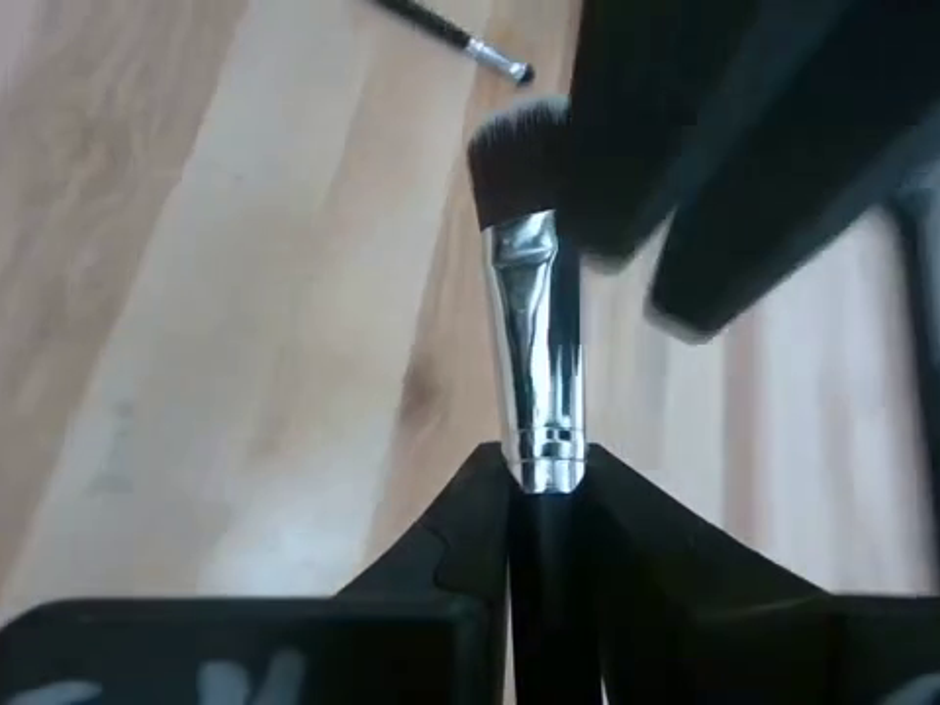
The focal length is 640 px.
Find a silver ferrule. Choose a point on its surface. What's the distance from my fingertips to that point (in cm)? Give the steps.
Where the fingertips would meet: pixel (542, 466), depth ≈ 10.9 cm
Silver ferrule: pixel (531, 265), depth ≈ 8.5 cm
Forward = object depth − fingertip depth = 8.5 − 10.9 = -2.4 cm
Right of the fingertips ≈ -0.4 cm
Down from the fingertips ≈ -3.1 cm
Straight-line distance = √(forward² + right² + down²) = √((-2.4)² + (-0.4)² + (-3.1)²) = 3.9 cm
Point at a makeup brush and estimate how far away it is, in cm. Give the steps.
Location: (545, 629)
Edges: (502, 407), (582, 400)
Apparent size = √((582 − 502)² + (407 − 400)²) = 80 px
True size ≈ 1.1 cm
Distance from the camera = focal length × true size / apparent size = 640 × 1.1 / 80 = 8.8 cm
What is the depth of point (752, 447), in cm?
33.4
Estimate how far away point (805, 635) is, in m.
0.04
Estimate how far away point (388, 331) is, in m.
0.22
